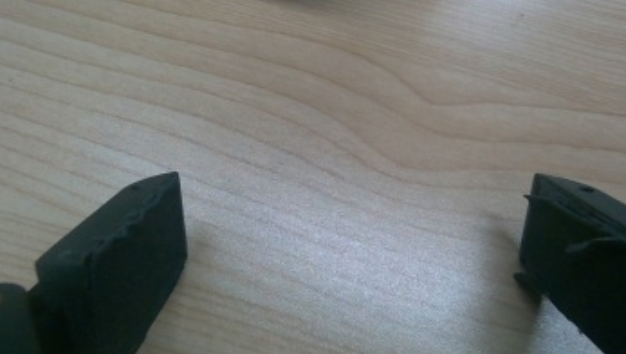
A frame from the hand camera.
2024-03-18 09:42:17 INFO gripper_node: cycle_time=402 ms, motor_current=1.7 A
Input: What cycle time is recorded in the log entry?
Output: The recorded cycle time is 402 ms.
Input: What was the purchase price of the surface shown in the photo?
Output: Cannot be determined from the photo.
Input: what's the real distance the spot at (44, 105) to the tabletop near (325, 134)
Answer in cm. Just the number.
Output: 9.8
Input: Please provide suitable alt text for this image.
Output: Two dark gripper fingers extend over a light wooden surface with an empty area between them.
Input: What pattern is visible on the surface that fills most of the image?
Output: The surface displays a wood-grain pattern of flowing, curved lines.
